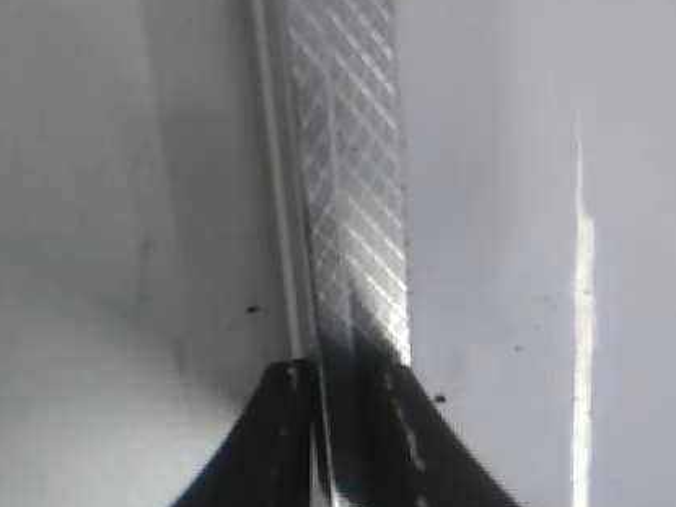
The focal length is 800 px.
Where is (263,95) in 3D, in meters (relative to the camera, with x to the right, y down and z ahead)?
(-0.010, -0.022, 0.108)

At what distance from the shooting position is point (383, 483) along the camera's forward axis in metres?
0.100

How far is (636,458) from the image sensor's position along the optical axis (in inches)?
5.85

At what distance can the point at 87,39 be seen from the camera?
0.327 ft

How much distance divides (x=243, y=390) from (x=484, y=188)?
0.155ft

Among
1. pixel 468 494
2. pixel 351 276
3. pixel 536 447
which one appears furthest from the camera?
pixel 536 447

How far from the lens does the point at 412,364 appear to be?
0.126m

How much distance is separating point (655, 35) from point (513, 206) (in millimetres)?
32

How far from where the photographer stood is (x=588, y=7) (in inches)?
4.47

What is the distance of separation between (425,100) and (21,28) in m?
0.054

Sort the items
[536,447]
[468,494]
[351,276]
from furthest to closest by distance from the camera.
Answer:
[536,447] → [351,276] → [468,494]

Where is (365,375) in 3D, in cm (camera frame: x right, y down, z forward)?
(0.4, 1.8, 11.7)

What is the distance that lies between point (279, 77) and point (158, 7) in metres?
0.018

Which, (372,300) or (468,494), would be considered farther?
(372,300)

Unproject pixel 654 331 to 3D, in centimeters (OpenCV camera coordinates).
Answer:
(5.3, 1.3, 13.9)

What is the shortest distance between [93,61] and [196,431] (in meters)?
0.057

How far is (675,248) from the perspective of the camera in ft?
0.441

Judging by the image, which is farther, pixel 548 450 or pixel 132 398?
pixel 548 450

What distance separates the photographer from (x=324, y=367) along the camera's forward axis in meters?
0.115

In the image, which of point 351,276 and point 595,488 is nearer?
point 351,276

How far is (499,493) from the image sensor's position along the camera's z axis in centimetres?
8.6

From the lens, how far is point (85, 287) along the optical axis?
111mm

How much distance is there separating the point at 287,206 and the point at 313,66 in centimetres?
2.0
